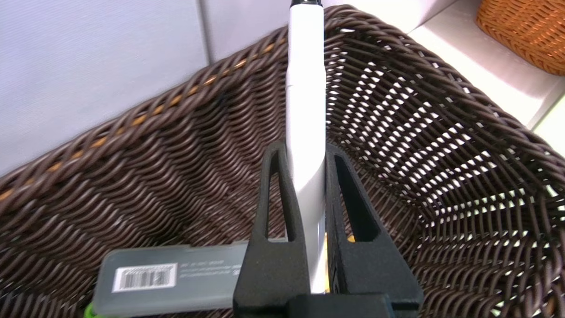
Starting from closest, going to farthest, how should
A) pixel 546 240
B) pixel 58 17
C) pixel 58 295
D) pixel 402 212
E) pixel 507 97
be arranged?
pixel 58 17
pixel 546 240
pixel 58 295
pixel 402 212
pixel 507 97

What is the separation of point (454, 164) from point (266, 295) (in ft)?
0.578

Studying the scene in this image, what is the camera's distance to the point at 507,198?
17.7cm

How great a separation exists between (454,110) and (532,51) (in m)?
0.255

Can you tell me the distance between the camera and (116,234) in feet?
0.592

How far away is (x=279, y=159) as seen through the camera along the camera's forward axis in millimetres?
122

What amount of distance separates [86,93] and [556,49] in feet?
1.432

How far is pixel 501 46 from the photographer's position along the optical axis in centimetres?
36.3

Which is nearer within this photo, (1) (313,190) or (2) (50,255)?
(1) (313,190)

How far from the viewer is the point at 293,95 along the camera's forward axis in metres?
0.122

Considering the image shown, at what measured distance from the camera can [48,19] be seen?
0.334ft

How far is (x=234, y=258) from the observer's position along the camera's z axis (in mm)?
179

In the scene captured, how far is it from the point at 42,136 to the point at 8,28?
5.1 centimetres

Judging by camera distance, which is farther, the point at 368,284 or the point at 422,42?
the point at 422,42

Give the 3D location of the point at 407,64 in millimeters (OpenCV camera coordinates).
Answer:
(81, -61, 193)

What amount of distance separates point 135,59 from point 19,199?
0.079 meters

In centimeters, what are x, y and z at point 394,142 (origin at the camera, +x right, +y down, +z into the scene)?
(8.5, -1.2, 22.5)

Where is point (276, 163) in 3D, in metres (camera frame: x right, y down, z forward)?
(-0.002, 0.002, 0.124)

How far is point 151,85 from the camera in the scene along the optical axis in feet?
0.497

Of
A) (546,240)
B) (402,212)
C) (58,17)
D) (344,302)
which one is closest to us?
(344,302)

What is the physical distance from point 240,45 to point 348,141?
0.413 feet

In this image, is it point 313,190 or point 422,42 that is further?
point 422,42

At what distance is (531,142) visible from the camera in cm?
16.8
